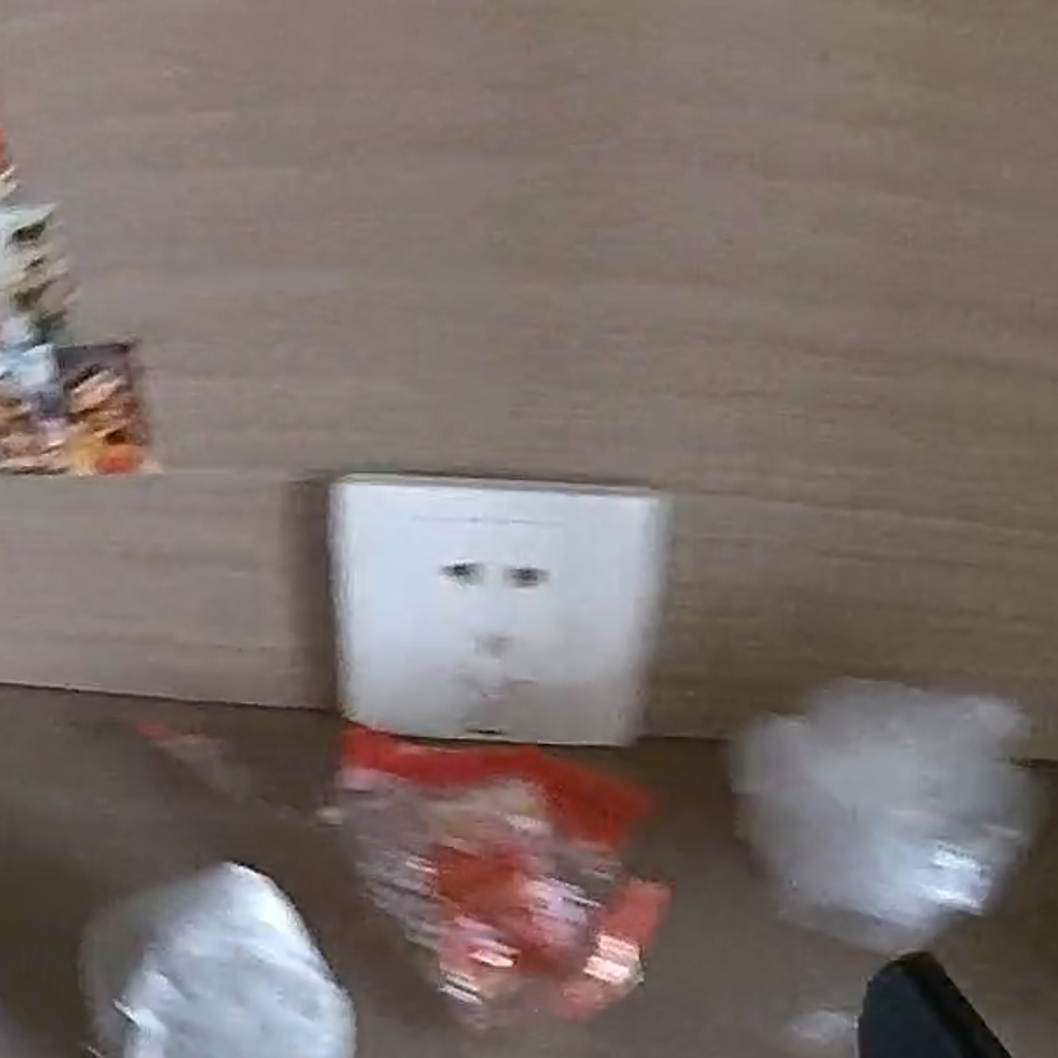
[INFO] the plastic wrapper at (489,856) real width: 72 mm
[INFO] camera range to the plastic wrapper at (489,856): 248 mm
